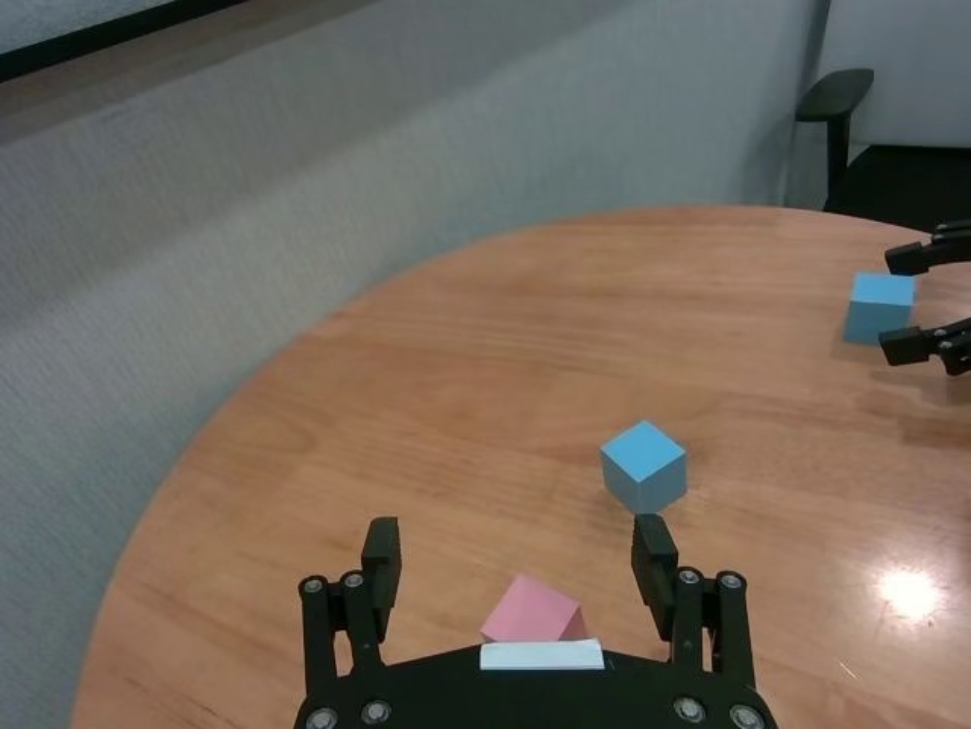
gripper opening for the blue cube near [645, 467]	4.1 centimetres
